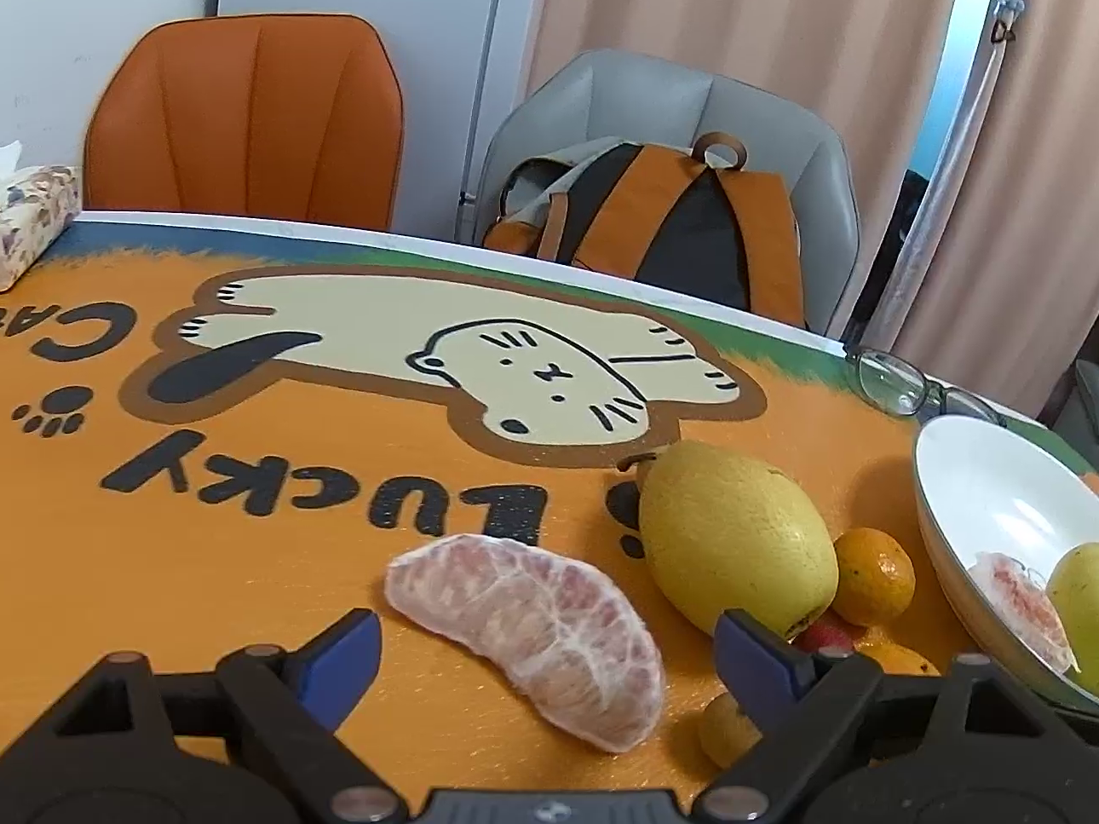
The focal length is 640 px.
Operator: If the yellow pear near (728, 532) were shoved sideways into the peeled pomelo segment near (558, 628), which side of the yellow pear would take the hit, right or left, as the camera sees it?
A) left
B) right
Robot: A
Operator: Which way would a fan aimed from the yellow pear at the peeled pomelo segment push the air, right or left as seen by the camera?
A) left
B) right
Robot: A
